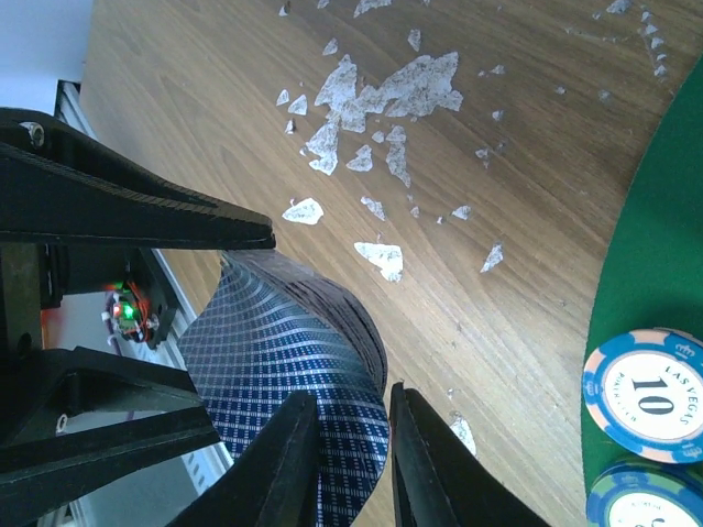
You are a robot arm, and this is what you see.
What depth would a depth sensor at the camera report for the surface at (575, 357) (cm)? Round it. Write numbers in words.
Sixteen centimetres.
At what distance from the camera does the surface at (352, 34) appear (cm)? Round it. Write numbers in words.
Twenty-three centimetres.
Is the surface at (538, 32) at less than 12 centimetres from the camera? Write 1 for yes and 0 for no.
0
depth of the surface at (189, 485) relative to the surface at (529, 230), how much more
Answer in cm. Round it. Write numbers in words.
Twenty-two centimetres.
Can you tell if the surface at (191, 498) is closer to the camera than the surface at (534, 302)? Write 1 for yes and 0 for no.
0
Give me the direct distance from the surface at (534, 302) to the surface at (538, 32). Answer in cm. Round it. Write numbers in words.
Ten centimetres.
